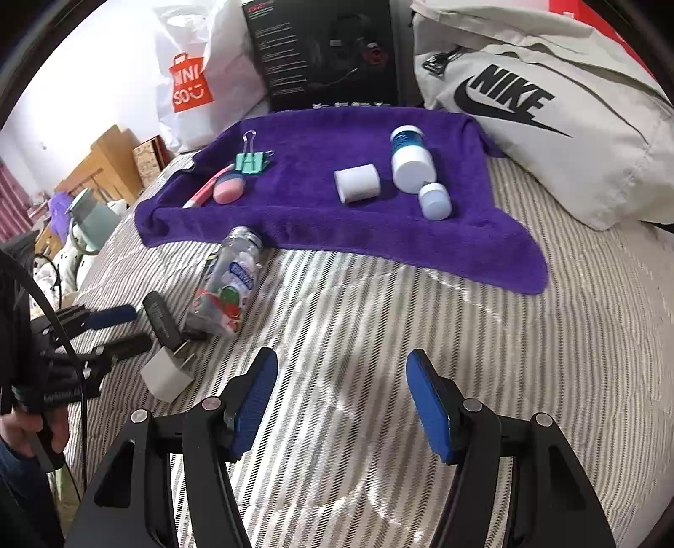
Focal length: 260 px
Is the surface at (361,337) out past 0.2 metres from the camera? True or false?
False

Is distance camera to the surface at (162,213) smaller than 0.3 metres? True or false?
True

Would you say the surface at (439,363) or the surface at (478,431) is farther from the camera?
surface at (439,363)

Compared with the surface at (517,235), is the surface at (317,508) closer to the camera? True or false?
True

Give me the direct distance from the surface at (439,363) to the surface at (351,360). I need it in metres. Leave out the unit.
0.053

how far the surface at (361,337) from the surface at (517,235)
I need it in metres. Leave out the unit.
0.119

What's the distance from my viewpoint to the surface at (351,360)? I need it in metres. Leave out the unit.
0.149

